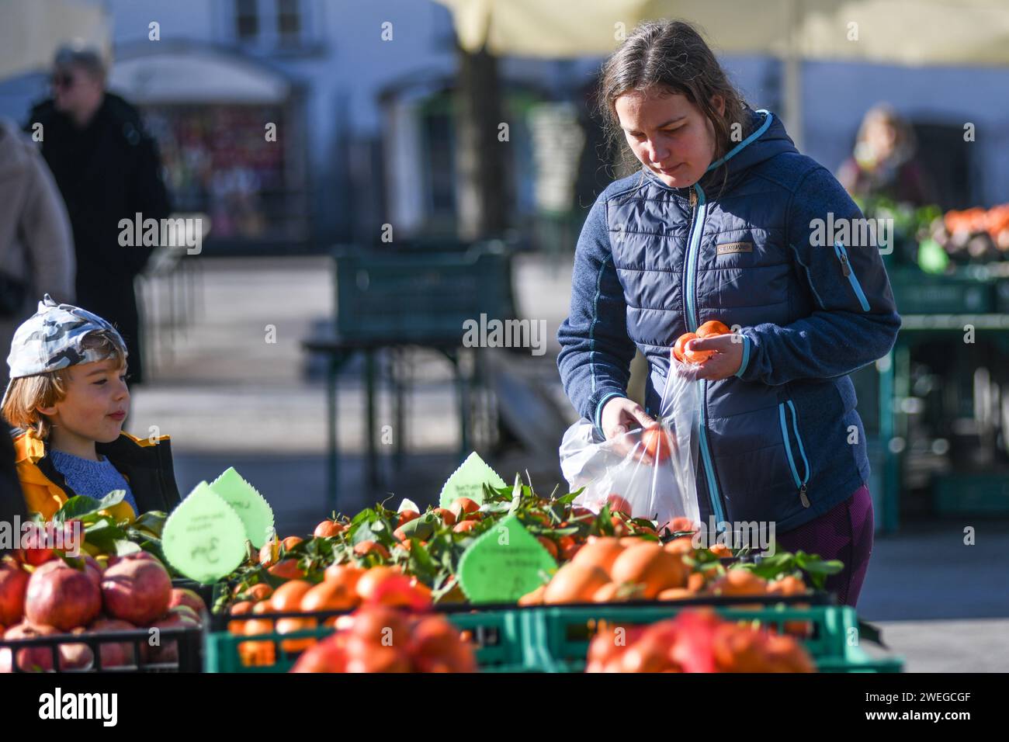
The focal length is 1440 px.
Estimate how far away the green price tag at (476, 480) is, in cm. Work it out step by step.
Edge pixels: (439, 506), (484, 461)
Physical size ≈ 12.9 cm
Apparent size = √((484 - 439)² + (506 - 461)²) = 64 px
Distance = focal length · physical size / apparent size = 1440 · 12.9 / 64 = 290.2 cm
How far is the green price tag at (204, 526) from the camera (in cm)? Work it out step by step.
Edge pixels: (173, 510), (235, 570)
Physical size ≈ 14.6 cm
Apparent size = √((235 - 173)² + (570 - 510)²) = 86 px
Distance = focal length · physical size / apparent size = 1440 · 14.6 / 86 = 244.5 cm
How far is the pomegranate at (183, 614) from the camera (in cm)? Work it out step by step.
Edge pixels: (167, 612), (201, 619)
Physical size ≈ 5.7 cm
Apparent size = √((201 - 167)² + (619 - 612)²) = 35 px
Distance = focal length · physical size / apparent size = 1440 · 5.7 / 35 = 234.5 cm
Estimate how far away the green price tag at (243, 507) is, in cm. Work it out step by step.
Edge pixels: (223, 472), (271, 540)
Physical size ≈ 16.1 cm
Apparent size = √((271 - 223)² + (540 - 472)²) = 83 px
Distance = focal length · physical size / apparent size = 1440 · 16.1 / 83 = 279.3 cm
